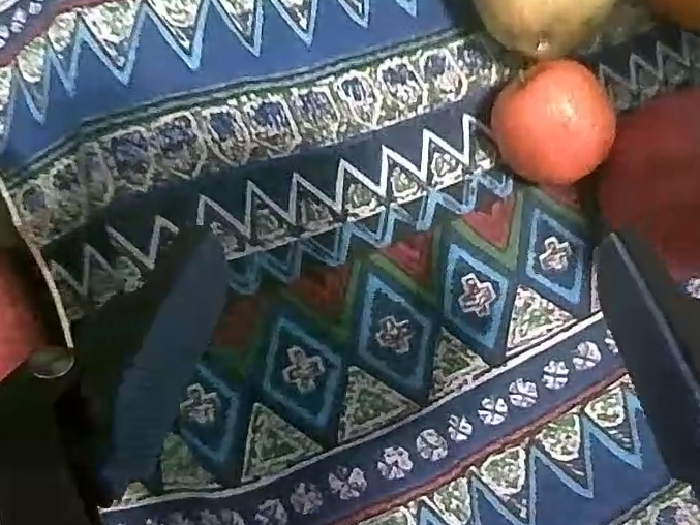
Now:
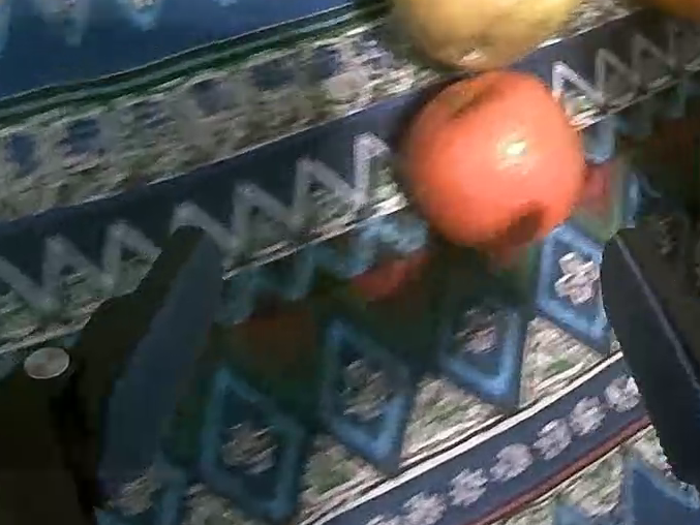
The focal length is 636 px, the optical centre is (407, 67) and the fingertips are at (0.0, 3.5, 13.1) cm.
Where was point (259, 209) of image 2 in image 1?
[396, 164]
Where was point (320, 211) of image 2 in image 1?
[439, 166]
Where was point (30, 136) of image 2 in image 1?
[228, 114]
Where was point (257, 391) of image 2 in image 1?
[400, 295]
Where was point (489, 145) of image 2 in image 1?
[554, 120]
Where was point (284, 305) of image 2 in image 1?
[415, 233]
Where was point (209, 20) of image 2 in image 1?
[352, 36]
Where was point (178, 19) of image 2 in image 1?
[330, 35]
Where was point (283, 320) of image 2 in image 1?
[415, 245]
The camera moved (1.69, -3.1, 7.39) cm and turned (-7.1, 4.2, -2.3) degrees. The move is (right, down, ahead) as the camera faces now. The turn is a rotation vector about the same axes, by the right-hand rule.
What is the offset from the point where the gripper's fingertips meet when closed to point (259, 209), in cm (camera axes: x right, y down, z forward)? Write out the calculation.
Same point in image 1: (396, 164)
Lens distortion: small
Corrected for the turn = (396, 164) rotated by (7.1, -4.2, 2.3) degrees = (347, 83)
Disparity in y = 83 - 209 = -126 px
Pixels from centre = 83 - 67 = 16 px
Depth = (focal length * move down - pixels from centre * move ahead) / disparity = (636 * (-3.1) - 16 * 7.39) / (-126) = (-1971.6 - 118.24) / (-126) = -2089.84 / (-126) = 16.6 cm
Right of the camera ~ -4.0 cm
Down from the camera ~ 3.8 cm
Offset = (right, down, depth) - fingertips = (-4.0, 3.8, 16.6) - (0.0, 3.5, 13.1) = (-4.0, 0.3, 3.5) cm
Is that point where the fingertips would close? no
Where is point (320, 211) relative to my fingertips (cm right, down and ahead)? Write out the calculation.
Same point in image 1: (439, 166)
Lens distortion: small
Corrected for the turn = (439, 166) rotated by (7.1, -4.2, 2.3) degrees = (390, 87)
Disparity in y = 87 - 211 = -124 px
Pixels from centre = 87 - 67 = 20 px
Depth = (focal length * move down - pixels from centre * move ahead) / disparity = (636 * (-3.1) - 20 * 7.39) / (-124) = (-1971.6 - 147.8) / (-124) = -2119.4 / (-124) = 17.1 cm
Right of the camera = (x - centre x) * depth / focal length = (320 - 407) * 17.1 / 636 = -2.3 cm
Down from the camera = (y - centre y) * depth / focal length = (211 - 67) * 17.1 / 636 = 3.9 cm
Offset = (right, down, depth) - fingertips = (-2.3, 3.9, 17.1) - (0.0, 3.5, 13.1) = (-2.3, 0.4, 4.0) cm
Is that point where the fingertips would close? no
